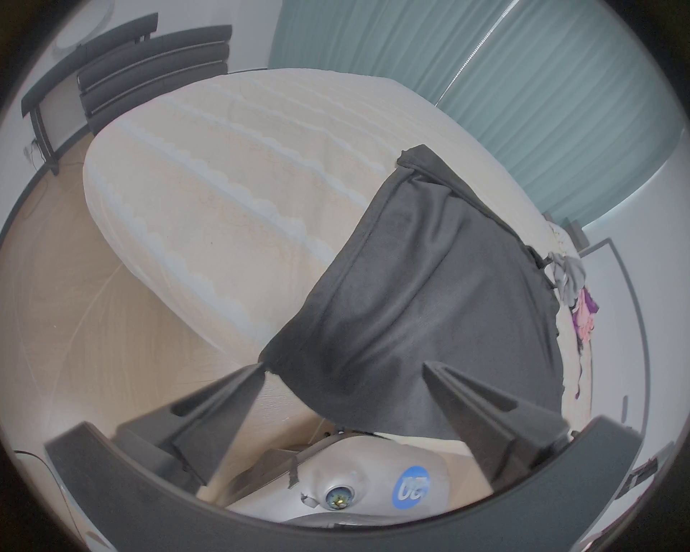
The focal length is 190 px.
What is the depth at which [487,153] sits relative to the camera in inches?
29.90

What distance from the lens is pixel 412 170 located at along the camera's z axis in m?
0.224

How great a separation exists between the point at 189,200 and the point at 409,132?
0.431 metres

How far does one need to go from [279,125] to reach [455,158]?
1.411 ft

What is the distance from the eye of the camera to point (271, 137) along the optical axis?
0.174m

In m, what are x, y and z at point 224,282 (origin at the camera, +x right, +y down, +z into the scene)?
(-0.081, 0.004, 0.112)

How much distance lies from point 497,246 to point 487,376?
0.723ft

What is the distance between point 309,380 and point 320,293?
0.199ft

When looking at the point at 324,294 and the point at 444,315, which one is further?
the point at 444,315

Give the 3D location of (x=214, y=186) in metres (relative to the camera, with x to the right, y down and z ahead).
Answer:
(-0.111, -0.076, 0.129)

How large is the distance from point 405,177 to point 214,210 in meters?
0.211

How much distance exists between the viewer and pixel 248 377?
77 mm

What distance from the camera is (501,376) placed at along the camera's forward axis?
0.161 metres

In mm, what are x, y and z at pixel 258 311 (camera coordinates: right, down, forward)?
(-57, 23, 115)

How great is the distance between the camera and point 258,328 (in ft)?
0.369

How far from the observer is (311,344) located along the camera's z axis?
120 mm

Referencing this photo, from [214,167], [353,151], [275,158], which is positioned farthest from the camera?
[353,151]

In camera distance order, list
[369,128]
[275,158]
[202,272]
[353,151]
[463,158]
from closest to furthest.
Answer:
1. [202,272]
2. [275,158]
3. [353,151]
4. [369,128]
5. [463,158]

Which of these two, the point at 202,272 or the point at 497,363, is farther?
the point at 497,363

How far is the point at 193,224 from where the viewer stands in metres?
0.113

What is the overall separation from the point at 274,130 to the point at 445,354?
300 mm

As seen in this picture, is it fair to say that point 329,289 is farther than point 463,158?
No

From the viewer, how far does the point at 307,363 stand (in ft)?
0.385
